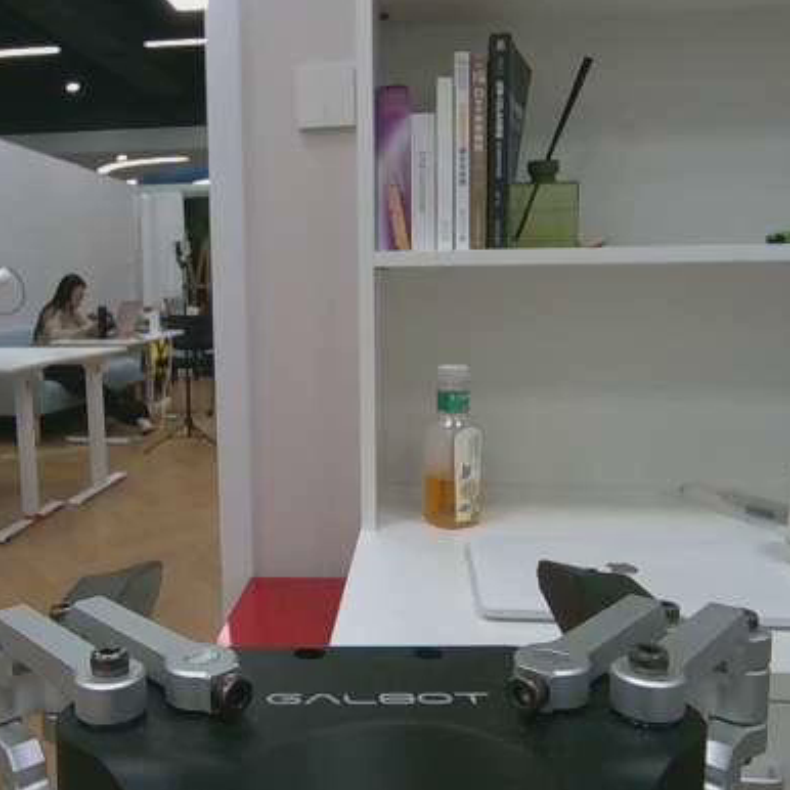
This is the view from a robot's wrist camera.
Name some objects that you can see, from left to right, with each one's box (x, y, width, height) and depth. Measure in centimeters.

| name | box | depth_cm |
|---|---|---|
| book | [375, 86, 36, 164] | 99.4 |
| book | [411, 113, 25, 139] | 99.1 |
| book | [436, 76, 18, 176] | 97.8 |
| book | [452, 51, 19, 199] | 97.1 |
| book | [487, 33, 45, 215] | 97.1 |

